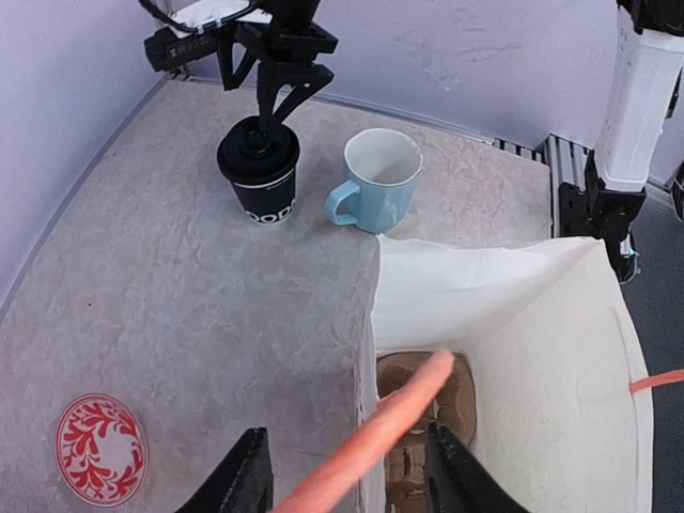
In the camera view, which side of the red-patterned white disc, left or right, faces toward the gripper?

right

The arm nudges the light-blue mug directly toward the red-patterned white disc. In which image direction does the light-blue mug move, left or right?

left

